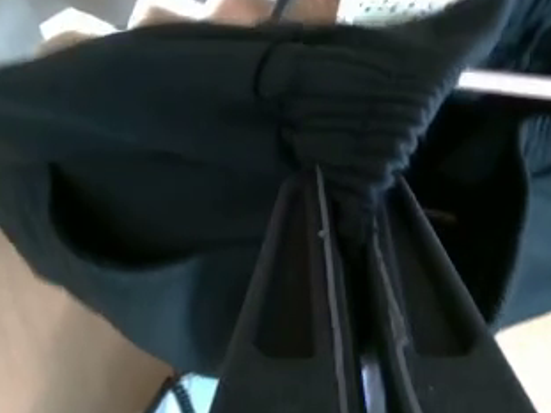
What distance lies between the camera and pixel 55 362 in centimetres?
117.9

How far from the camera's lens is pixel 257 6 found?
1424mm

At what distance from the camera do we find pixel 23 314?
3.899 feet

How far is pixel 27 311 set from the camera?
119.1cm

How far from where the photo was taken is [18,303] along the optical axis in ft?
3.91

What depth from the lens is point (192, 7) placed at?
1.36 m

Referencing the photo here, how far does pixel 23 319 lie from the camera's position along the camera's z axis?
1.19 meters
